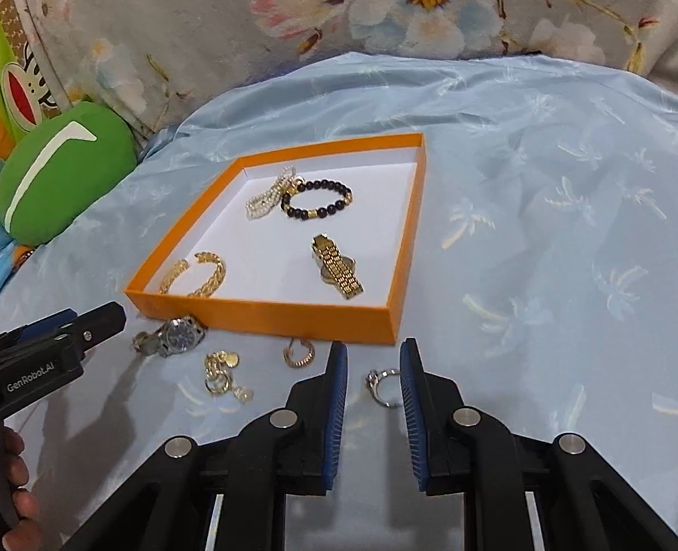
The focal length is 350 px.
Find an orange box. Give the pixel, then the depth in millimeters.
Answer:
(258, 316), 196 millimeters

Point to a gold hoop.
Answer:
[299, 352]

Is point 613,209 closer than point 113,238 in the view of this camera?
Yes

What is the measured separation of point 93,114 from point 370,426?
787 mm

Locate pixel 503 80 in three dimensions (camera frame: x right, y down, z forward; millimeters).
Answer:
(202, -246, 350)

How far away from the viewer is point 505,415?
0.134 meters

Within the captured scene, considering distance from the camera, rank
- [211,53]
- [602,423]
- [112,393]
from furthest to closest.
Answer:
[211,53], [112,393], [602,423]

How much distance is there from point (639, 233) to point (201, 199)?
38.3 cm

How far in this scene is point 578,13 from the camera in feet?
0.969

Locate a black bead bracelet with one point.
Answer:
[317, 199]

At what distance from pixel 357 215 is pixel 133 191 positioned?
16.30 inches

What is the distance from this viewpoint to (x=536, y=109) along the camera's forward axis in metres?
0.305

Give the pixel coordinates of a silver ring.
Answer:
(384, 386)

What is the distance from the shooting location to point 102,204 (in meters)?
0.492

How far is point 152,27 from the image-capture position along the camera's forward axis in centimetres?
42.1

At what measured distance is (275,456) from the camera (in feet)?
0.225

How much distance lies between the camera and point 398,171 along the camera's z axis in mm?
311

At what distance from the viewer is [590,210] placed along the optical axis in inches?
7.99

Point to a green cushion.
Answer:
(65,176)

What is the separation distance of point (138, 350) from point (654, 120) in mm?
587

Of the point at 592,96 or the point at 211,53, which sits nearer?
the point at 592,96

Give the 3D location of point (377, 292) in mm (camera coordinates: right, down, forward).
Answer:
(23, 10, 212)

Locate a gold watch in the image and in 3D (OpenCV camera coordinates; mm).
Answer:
[337, 266], at (-1, -6, 227)
